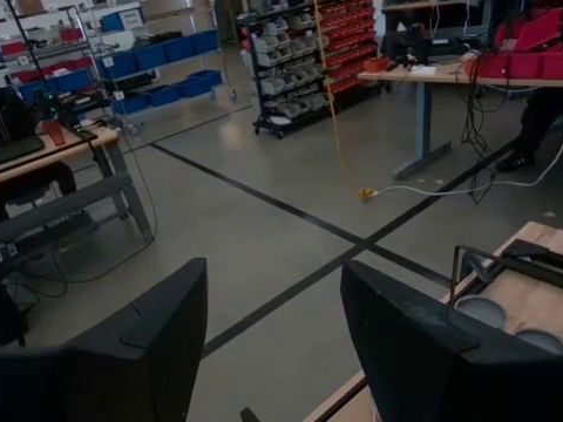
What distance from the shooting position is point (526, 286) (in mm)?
756

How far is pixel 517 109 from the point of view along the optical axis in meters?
3.787

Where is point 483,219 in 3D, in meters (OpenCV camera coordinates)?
(1.231, 0.055, 2.424)

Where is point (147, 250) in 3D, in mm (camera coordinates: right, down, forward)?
(-968, 283, 2656)

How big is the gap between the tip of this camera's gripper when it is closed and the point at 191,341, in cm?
3.5

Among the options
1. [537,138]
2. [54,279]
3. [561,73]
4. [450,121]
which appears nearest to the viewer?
[561,73]

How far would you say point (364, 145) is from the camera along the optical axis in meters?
3.726

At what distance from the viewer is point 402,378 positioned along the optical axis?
0.077 m

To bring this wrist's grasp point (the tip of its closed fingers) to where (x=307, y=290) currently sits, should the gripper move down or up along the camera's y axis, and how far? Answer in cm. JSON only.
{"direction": "down", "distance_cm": 41.3}

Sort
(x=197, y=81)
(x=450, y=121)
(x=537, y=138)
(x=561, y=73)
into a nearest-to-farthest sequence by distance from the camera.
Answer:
(x=561, y=73), (x=537, y=138), (x=450, y=121), (x=197, y=81)

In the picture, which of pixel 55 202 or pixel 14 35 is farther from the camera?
pixel 14 35

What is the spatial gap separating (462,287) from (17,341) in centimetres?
228.4

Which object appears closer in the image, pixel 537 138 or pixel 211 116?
pixel 537 138

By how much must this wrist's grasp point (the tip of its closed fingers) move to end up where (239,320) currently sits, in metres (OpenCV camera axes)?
(-0.220, 0.551, 1.850)

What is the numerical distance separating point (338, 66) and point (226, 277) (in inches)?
127.14

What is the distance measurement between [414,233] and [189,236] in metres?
1.537

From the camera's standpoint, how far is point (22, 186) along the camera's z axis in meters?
2.145

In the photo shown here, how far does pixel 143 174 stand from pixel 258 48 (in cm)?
202.9

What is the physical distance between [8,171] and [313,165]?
93.35 inches

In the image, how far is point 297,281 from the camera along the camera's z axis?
7.099 feet

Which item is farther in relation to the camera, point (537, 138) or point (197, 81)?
point (197, 81)

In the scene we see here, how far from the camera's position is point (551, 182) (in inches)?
104.81

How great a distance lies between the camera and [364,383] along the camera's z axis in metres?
0.594

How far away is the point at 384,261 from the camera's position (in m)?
2.216

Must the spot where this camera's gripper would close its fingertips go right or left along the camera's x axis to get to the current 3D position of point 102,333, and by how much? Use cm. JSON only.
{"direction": "left", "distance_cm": 3.1}

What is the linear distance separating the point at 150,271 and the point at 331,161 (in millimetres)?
1923

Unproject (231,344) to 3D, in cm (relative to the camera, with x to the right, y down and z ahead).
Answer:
(-24.5, 64.7, 182.4)
